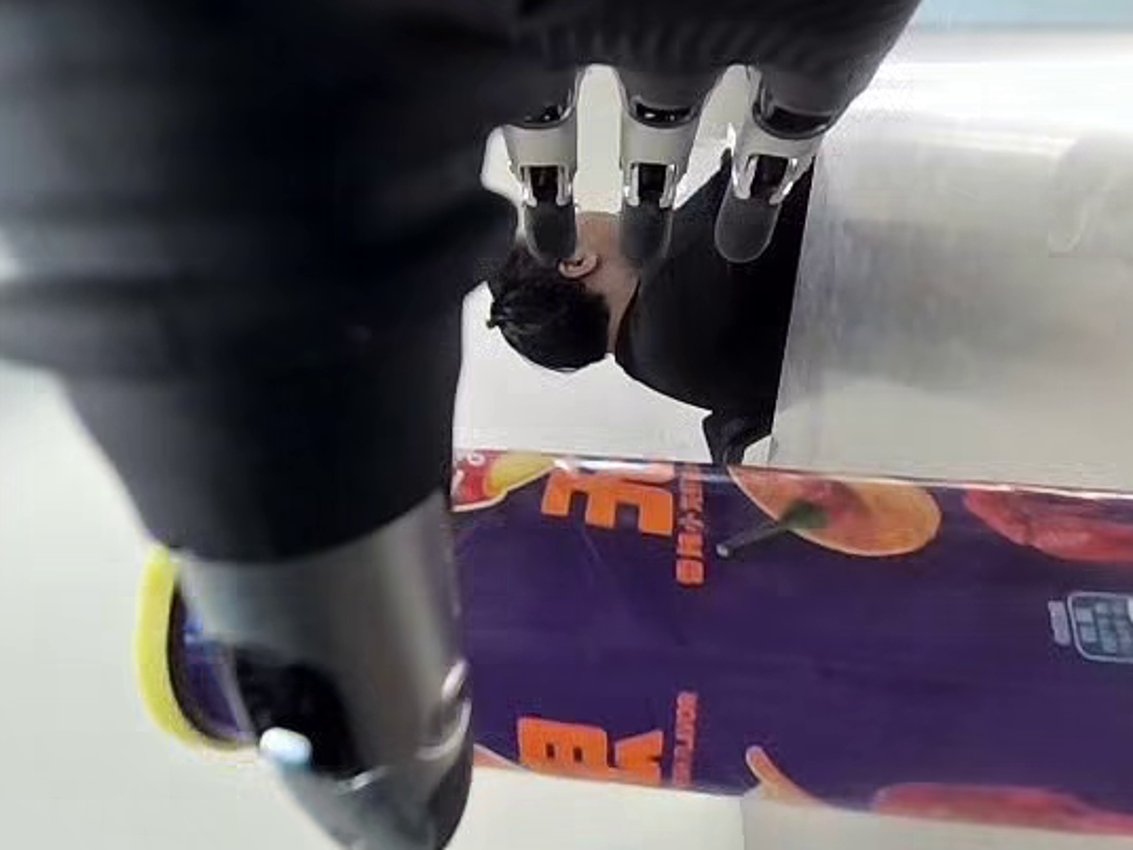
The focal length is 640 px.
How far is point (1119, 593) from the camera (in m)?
0.091
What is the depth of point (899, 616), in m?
0.092
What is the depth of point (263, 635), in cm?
6.4
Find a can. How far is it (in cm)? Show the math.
Pixel: (850, 637)
Edges: (843, 807), (865, 480)
Apparent span = sqrt((865 - 843)^2 + (807 - 480)^2) = 328 px
True span ≈ 4.9 cm
Depth = focal length * true span / apparent span = 640 * 4.9 / 328 = 9.6 cm
